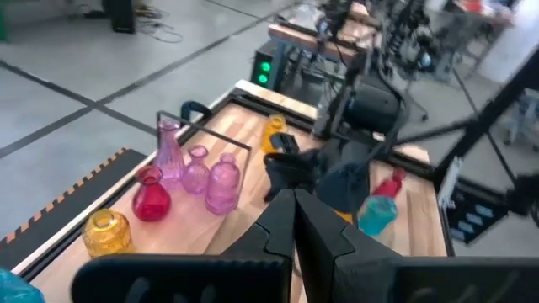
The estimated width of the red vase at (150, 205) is 2.2 in.
